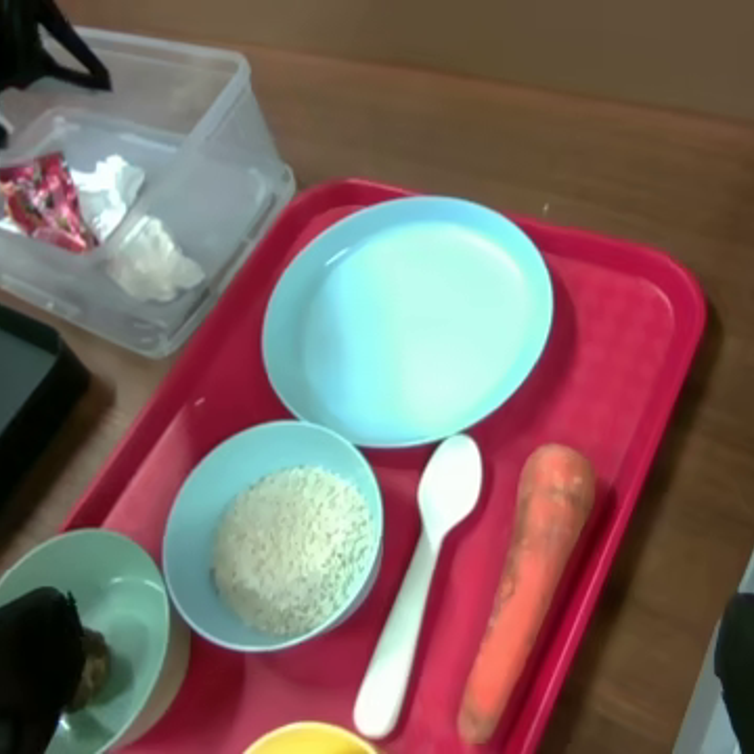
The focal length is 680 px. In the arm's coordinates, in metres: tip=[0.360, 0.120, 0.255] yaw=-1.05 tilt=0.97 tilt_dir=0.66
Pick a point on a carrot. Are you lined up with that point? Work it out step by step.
Carrot: at (558, 472)
Where the gripper would land if lowered vertically: (511, 724)
Offset right in the image: about 0.034 m
Offset up in the image: about 0.109 m
Image right, in the arm's axes = (cos(yaw), sin(yaw)) = (cos(-1.05), sin(-1.05)) = (0.498, -0.867)
Image up, in the arm's axes = (-sin(yaw), cos(yaw)) = (0.867, 0.498)
Move = offset right * image right + offset up * image up = 0.034 * (0.498, -0.867) + 0.109 * (0.867, 0.498) = (0.111, 0.025) m
New position = tip + move = (0.360, 0.120) + (0.111, 0.025) = (0.471, 0.145) m
Distance to move = sqrt(0.111^2 + 0.025^2) = 0.114 m
Lined up (within 0.02 m)? 0.114 >= 0.02, so no
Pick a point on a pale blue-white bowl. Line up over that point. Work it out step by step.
Pale blue-white bowl: at (279, 447)
Where the gripper would land if lowered vertically: (511, 724)
Offset right in the image: about -0.117 m
Offset up in the image: about 0.140 m
Image right, in the arm's axes = (cos(yaw), sin(yaw)) = (cos(-1.05), sin(-1.05)) = (0.498, -0.867)
Image up, in the arm's axes = (-sin(yaw), cos(yaw)) = (0.867, 0.498)
Move = offset right * image right + offset up * image up = -0.117 * (0.498, -0.867) + 0.140 * (0.867, 0.498) = (0.063, 0.171) m
New position = tip + move = (0.360, 0.120) + (0.063, 0.171) = (0.423, 0.291) m
Distance to move = sqrt(0.063^2 + 0.171^2) = 0.182 m
Lined up to begin with (within 0.02 m)? 0.182 >= 0.02, so no
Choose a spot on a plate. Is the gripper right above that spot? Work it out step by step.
Plate: at (409, 306)
Where the gripper would land if lowered vertically: (511, 724)
Offset right in the image: about -0.047 m
Offset up in the image: about 0.246 m
Image right, in the arm's axes = (cos(yaw), sin(yaw)) = (cos(-1.05), sin(-1.05)) = (0.498, -0.867)
Image up, in the arm's axes = (-sin(yaw), cos(yaw)) = (0.867, 0.498)
Move = offset right * image right + offset up * image up = -0.047 * (0.498, -0.867) + 0.246 * (0.867, 0.498) = (0.190, 0.163) m
New position = tip + move = (0.360, 0.120) + (0.190, 0.163) = (0.550, 0.283) m
Distance to move = sqrt(0.190^2 + 0.163^2) = 0.250 m
Lined up (within 0.02 m)? 0.250 >= 0.02, so no
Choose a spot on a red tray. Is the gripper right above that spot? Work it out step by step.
Red tray: at (595, 398)
Where the gripper would land if lowered vertically: (511, 724)
Offset right in the image: about 0.061 m
Offset up in the image: about 0.166 m
Image right, in the arm's axes = (cos(yaw), sin(yaw)) = (cos(-1.05), sin(-1.05)) = (0.498, -0.867)
Image up, in the arm's axes = (-sin(yaw), cos(yaw)) = (0.867, 0.498)
Move = offset right * image right + offset up * image up = 0.061 * (0.498, -0.867) + 0.166 * (0.867, 0.498) = (0.174, 0.030) m
New position = tip + move = (0.360, 0.120) + (0.174, 0.030) = (0.534, 0.150) m
Distance to move = sqrt(0.174^2 + 0.030^2) = 0.177 m
Lined up (within 0.02 m)? 0.177 >= 0.02, so no
